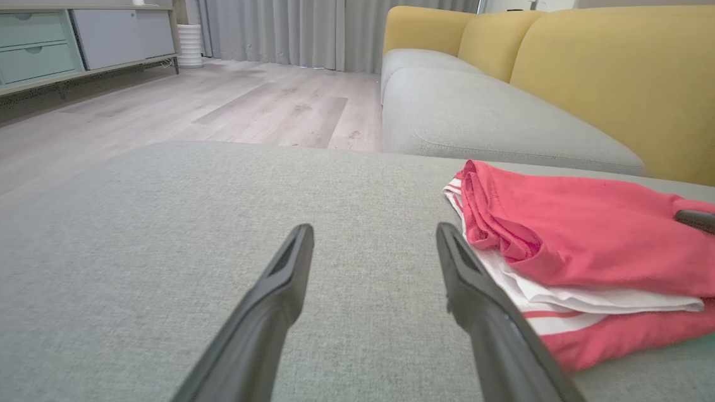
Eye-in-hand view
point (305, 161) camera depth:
394 millimeters
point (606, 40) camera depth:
867 millimeters
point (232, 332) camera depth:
65 millimeters
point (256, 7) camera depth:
3297 millimeters
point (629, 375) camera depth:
164 millimeters
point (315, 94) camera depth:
2379 millimeters
